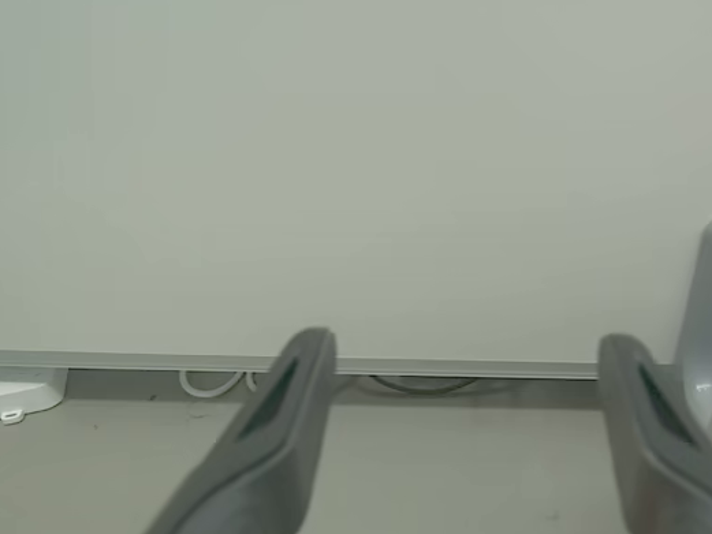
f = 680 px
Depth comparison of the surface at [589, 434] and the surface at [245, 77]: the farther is the surface at [589, 434].
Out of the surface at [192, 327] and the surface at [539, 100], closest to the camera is the surface at [539, 100].
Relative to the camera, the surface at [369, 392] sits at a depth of 28.7 inches.
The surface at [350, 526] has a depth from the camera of 22.8 inches.
